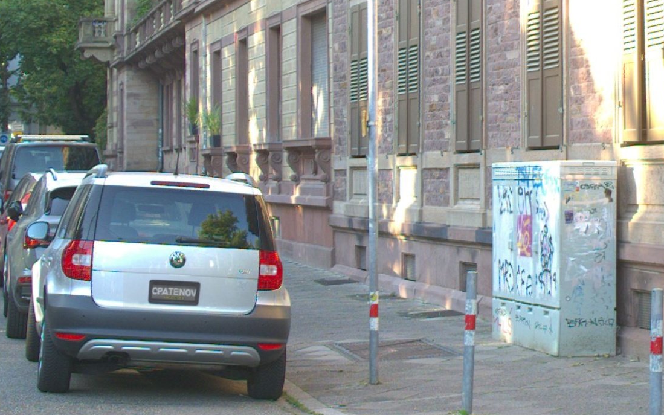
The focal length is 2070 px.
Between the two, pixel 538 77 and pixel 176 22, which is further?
pixel 176 22

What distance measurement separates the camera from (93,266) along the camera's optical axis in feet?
48.4

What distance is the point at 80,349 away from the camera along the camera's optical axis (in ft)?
48.0

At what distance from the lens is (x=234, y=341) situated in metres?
14.6

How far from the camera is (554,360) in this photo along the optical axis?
56.3 feet

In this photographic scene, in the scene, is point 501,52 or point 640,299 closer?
point 640,299

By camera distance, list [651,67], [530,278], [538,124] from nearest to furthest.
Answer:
1. [651,67]
2. [530,278]
3. [538,124]

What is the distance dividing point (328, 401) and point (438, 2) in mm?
9726

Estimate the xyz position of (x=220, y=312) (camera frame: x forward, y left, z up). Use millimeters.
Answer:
(14667, 790, -738)

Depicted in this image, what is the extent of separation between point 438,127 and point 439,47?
928 millimetres

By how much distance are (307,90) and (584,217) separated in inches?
633

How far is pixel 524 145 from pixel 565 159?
147 cm

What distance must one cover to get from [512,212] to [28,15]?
56.1 metres

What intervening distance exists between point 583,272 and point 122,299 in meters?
4.22

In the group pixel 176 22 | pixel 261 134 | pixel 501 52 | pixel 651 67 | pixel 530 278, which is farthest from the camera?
pixel 176 22

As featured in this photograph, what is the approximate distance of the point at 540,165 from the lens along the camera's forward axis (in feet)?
59.6

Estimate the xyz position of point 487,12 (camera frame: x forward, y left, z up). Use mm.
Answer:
(22064, -1663, 2072)

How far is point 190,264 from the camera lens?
47.5 ft

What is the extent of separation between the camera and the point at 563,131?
1930 cm

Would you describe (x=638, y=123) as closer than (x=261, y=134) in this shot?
Yes

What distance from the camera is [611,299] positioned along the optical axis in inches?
669

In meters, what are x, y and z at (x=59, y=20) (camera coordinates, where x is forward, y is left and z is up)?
(74.79, 9.79, 6.66)

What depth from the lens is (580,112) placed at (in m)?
18.7
